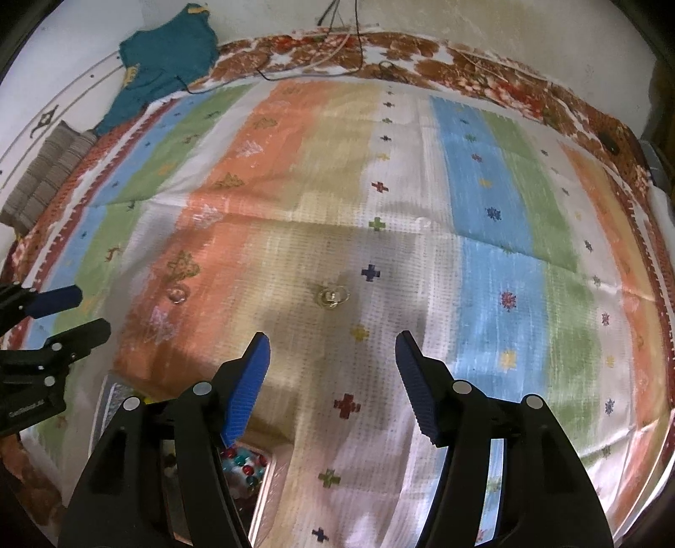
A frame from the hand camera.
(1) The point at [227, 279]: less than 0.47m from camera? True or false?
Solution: true
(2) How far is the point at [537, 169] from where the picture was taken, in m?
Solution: Roughly 0.318m from the viewpoint.
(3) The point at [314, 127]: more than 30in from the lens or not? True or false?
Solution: false
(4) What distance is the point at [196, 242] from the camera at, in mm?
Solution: 253mm.
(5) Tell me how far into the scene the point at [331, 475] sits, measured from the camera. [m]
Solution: Around 0.145m.
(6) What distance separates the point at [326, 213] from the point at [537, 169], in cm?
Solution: Close to 37.7cm.
